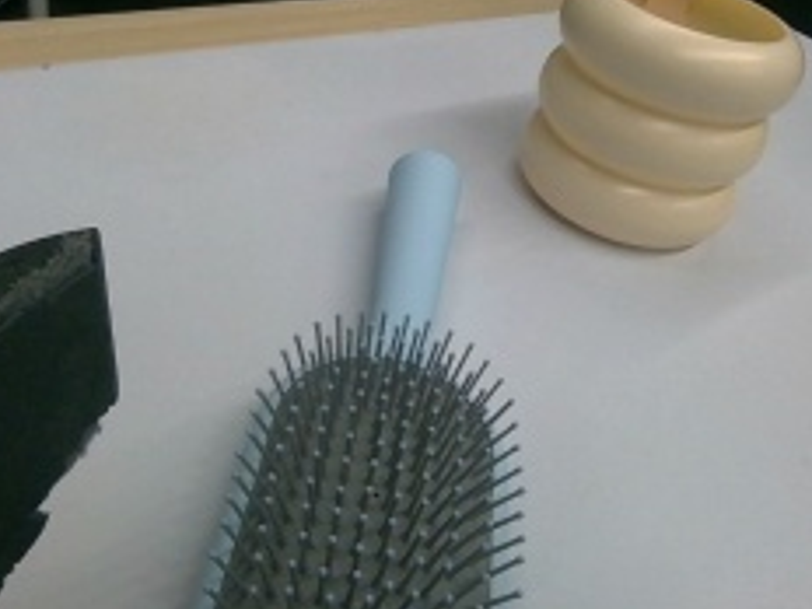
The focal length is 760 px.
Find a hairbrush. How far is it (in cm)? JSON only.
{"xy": [355, 495], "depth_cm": 17.6}
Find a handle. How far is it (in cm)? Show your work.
Pixel: (421, 208)
Opposite edges: (383, 233), (449, 244)
Span in pixels = sqrt((449 - 383)**2 + (244 - 233)**2) = 67 px
True span ~ 2.5 cm
Distance from the camera = focal length * true span / span in pixels = 760 * 2.5 / 67 = 28.4 cm
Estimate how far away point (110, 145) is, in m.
0.323
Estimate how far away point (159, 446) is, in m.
0.213
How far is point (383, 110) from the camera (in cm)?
39.6
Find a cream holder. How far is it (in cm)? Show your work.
Pixel: (673, 71)
Opposite edges: (549, 56), (756, 159)
Span in pixels = sqrt((756 - 549)**2 + (159 - 56)**2) = 231 px
True span ~ 9.6 cm
Distance from the camera = focal length * true span / span in pixels = 760 * 9.6 / 231 = 31.6 cm
